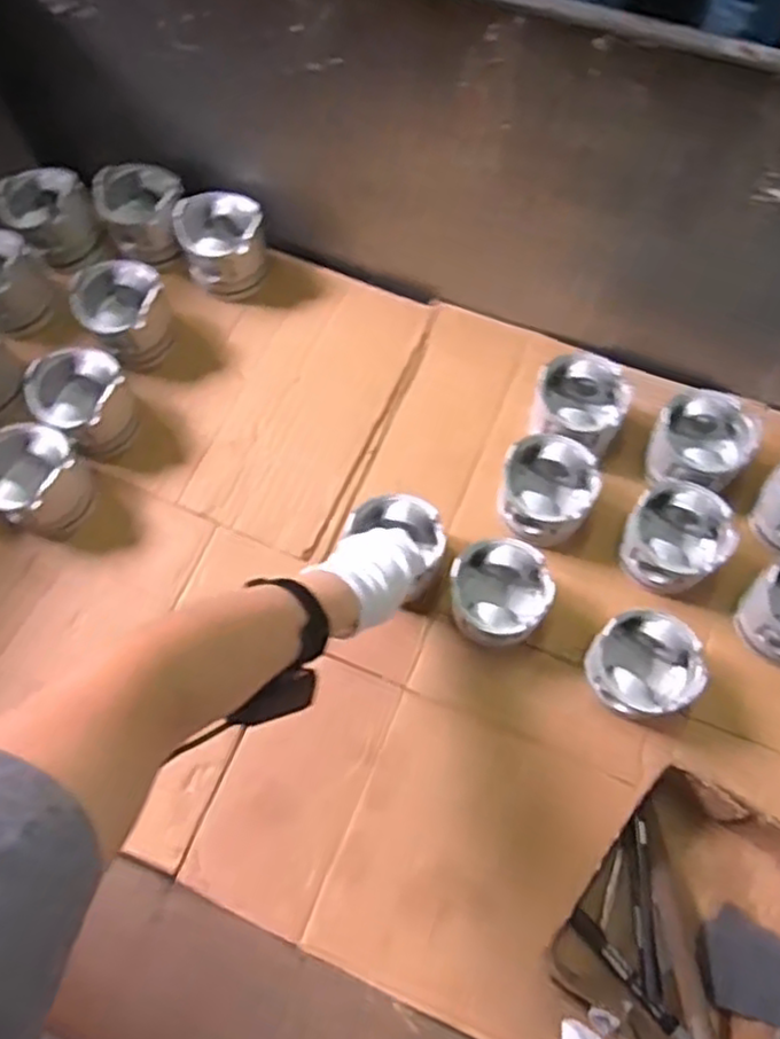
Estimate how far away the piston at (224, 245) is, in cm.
89.7
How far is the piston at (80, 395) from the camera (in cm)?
83.0
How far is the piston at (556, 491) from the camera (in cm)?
78.4
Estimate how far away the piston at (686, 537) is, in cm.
75.3
